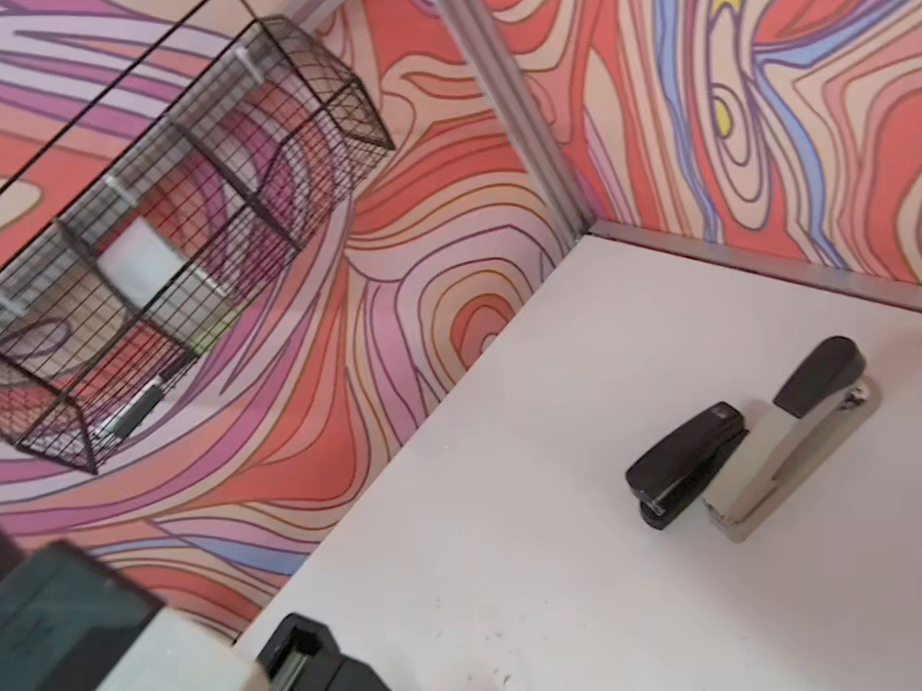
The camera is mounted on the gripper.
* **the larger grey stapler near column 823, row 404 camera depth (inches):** 17.3
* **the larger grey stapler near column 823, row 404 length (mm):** 147
